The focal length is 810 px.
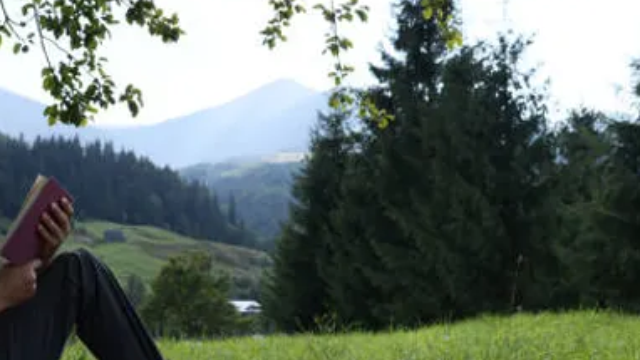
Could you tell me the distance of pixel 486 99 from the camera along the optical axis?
85.8ft

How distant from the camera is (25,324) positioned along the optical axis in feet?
12.1

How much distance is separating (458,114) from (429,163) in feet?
8.64

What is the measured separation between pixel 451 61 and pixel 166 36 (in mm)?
20130

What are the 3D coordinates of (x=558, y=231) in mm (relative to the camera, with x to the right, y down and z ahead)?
(7258, 1593, 25099)

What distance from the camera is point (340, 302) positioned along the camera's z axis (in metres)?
29.7

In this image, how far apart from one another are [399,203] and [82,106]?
21.9 m

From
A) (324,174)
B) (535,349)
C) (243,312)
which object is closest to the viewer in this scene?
(535,349)

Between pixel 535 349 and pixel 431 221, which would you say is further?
pixel 431 221

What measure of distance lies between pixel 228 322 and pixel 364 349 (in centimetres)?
5253

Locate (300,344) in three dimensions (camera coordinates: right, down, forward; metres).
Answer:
(-0.21, 1.75, 8.63)

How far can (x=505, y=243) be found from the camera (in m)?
25.1

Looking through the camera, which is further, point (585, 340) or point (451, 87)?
point (451, 87)

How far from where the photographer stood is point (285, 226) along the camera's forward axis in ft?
107

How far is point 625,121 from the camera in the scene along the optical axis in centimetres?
2276

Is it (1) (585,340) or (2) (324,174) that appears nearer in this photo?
(1) (585,340)

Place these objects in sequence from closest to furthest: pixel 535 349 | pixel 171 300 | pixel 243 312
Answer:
pixel 535 349
pixel 171 300
pixel 243 312

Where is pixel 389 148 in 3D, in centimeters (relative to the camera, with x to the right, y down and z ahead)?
(245, -112, 2901)

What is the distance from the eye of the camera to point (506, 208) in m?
25.8

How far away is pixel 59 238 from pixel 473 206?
2241 centimetres

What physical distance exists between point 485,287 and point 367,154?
7.77 m

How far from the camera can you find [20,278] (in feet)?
11.1

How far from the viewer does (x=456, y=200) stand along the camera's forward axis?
25144mm
